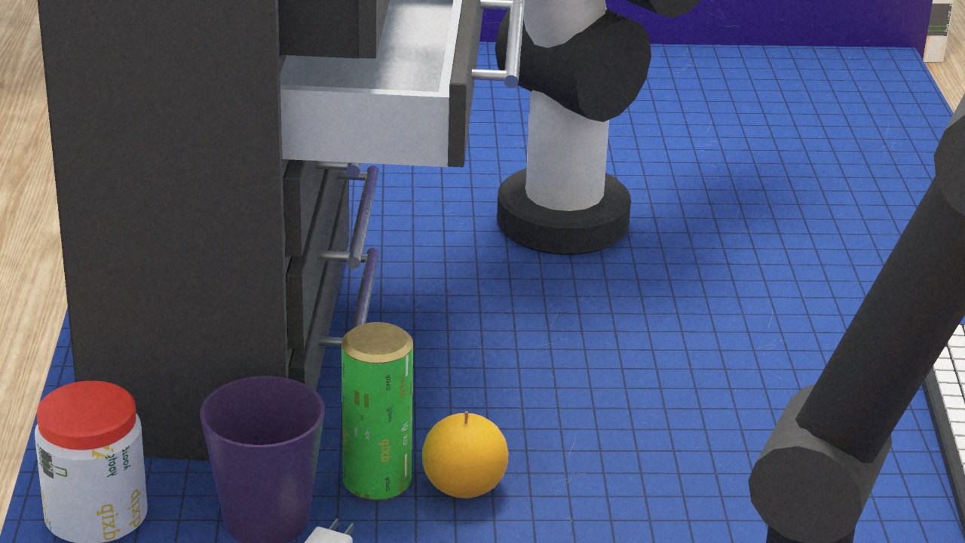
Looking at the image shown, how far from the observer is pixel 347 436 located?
1399 millimetres

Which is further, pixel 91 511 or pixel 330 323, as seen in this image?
pixel 330 323

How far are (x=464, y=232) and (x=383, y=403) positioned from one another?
0.439 m

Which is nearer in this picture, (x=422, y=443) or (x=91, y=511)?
(x=91, y=511)

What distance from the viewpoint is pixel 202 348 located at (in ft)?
4.610

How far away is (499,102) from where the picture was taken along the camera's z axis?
203.7 cm

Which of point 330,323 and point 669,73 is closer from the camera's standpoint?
point 330,323

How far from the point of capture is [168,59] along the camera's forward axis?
1.284 metres

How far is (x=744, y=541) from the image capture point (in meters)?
1.393

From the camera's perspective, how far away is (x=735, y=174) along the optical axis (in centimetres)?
190.6

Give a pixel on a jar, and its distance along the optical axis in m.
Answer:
[90, 462], 1.322 m

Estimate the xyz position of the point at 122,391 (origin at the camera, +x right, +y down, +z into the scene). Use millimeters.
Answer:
(-264, 88, 1359)

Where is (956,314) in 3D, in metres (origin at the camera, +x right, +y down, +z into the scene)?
(0.275, 0.025, 1.077)

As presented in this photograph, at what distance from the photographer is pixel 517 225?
175.5 centimetres

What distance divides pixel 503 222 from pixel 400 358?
1.433 feet

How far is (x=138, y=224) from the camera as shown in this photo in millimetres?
1352

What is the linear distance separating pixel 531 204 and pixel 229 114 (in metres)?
0.516

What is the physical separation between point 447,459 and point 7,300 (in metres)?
1.679
